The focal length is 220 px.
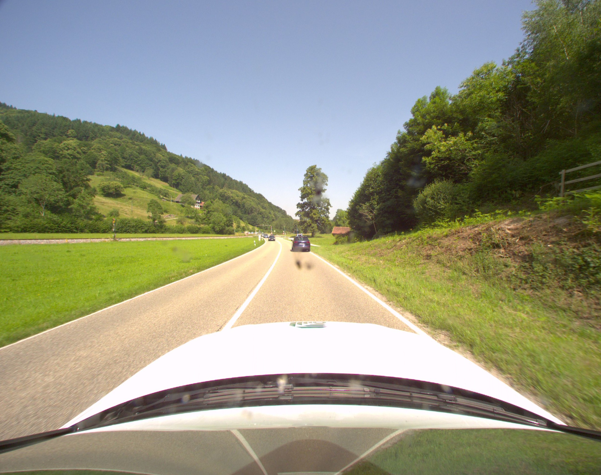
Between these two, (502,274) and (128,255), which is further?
(128,255)

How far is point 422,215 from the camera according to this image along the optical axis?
1697 cm

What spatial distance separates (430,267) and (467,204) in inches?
323

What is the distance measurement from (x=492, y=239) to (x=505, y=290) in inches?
100

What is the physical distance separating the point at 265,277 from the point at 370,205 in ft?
68.4

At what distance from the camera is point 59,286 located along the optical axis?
34.1 feet

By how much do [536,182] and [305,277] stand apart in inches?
566

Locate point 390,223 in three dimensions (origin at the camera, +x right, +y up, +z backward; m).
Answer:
(10.57, 1.57, -27.88)

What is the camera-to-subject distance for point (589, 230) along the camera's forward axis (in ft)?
16.5

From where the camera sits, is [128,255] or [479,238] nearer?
[479,238]

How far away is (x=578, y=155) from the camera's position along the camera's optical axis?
33.7 feet

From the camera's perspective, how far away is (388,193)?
26.0 m

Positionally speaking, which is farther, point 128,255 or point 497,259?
point 128,255

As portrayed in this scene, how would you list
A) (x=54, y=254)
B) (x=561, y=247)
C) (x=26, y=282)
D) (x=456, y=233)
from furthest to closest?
(x=54, y=254)
(x=26, y=282)
(x=456, y=233)
(x=561, y=247)

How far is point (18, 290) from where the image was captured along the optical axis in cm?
984

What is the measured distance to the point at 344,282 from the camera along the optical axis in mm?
7539

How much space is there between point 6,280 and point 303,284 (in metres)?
15.1

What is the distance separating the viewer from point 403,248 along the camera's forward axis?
10.9 metres

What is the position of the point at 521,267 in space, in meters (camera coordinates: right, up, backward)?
(5.56, -0.80, -5.78)

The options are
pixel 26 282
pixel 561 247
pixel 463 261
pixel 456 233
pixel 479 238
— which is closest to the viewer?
pixel 561 247

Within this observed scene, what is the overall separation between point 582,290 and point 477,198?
436 inches

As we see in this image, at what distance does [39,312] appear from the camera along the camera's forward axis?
5.27 meters

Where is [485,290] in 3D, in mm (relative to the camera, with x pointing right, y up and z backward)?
(4240, -1248, -5273)
